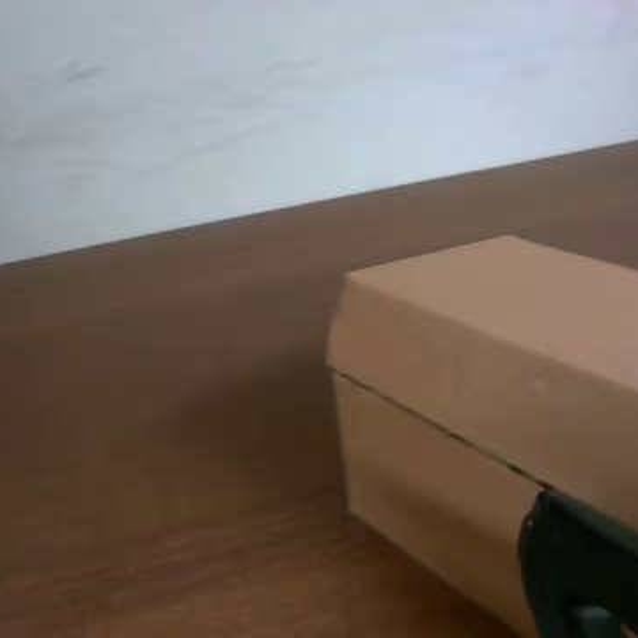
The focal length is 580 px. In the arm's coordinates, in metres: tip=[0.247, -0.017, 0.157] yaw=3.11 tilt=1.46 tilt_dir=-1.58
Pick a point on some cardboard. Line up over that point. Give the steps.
Cardboard: at (624, 380)
Going straight down, the gripper lands: below the image
Error right in the image: about 0.100 m
Error up in the image: about 0.062 m
Image right, in the arm's axes = (cos(yaw), sin(yaw)) = (cos(3.11), sin(3.11)) = (-1.000, 0.032)
Image up, in the arm's axes = (-sin(yaw), cos(yaw)) = (-0.032, -1.000)
Move = error right * image right + error up * image up = 0.100 * (-1.000, 0.032) + 0.062 * (-0.032, -1.000) = (-0.102, -0.059) m
Goal = tip + move = (0.247, -0.017) + (-0.102, -0.059) = (0.145, -0.076) m
Length of the move = sqrt((-0.102)^2 + (-0.059)^2) = 0.118 m
Lined up before moving (within 0.02 m)? 0.118 >= 0.02, so no
